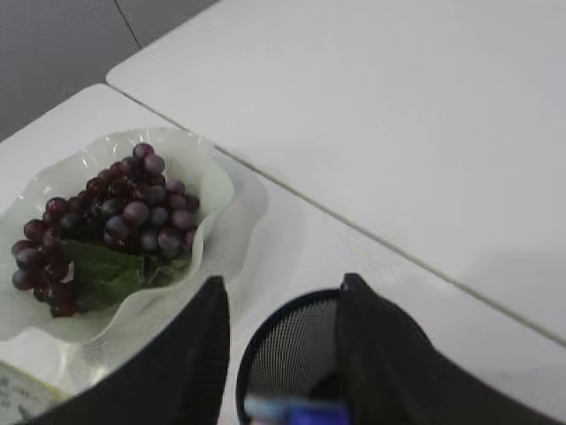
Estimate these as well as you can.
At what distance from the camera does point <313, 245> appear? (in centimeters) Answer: 34.5 centimeters.
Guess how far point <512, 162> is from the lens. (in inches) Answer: 13.6 inches.
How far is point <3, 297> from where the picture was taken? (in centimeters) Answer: 33.0 centimeters.
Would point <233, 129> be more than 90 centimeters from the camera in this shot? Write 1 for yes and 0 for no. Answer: 0
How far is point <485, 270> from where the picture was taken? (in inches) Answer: 11.5 inches.
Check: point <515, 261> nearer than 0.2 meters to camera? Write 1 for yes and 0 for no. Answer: 0
